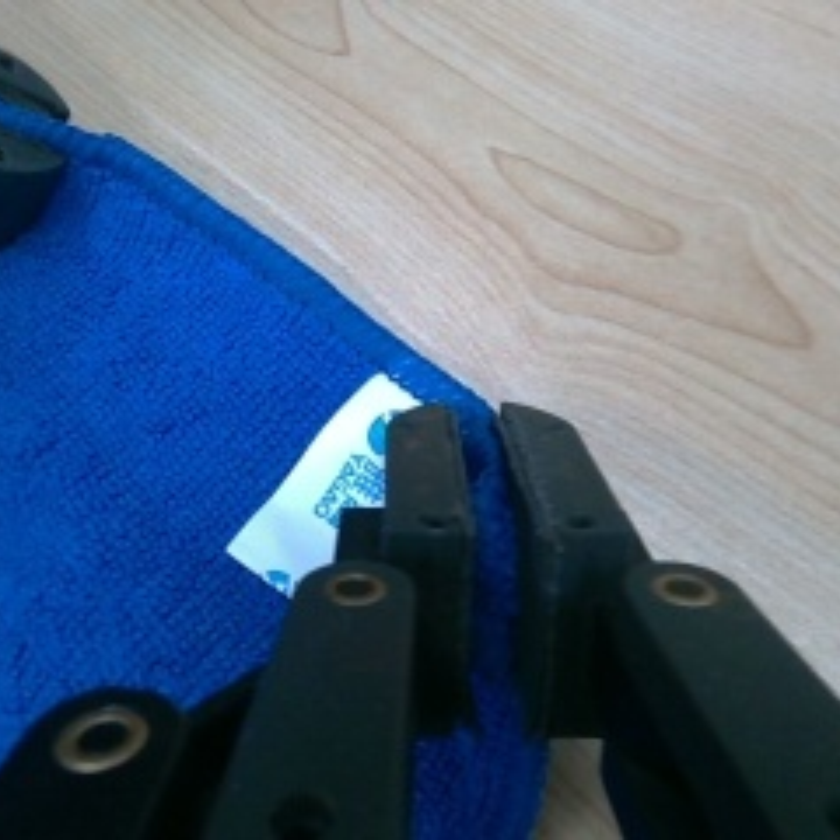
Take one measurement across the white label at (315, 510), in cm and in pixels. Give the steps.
Physical span: about 2.9 cm
Edges: (262, 576), (408, 396)
Apparent span = sqrt((408 - 262)^2 + (576 - 396)^2) = 232 px
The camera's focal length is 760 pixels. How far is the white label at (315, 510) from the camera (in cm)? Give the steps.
Distance = focal length * physical span / apparent span = 760 * 2.9 / 232 = 9.5 cm
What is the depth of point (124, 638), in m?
0.092
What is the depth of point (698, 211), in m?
0.127
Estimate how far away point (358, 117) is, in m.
0.142
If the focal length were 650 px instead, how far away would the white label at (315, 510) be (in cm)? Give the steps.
Distance = focal length * physical span / apparent span = 650 * 2.9 / 232 = 8.1 cm
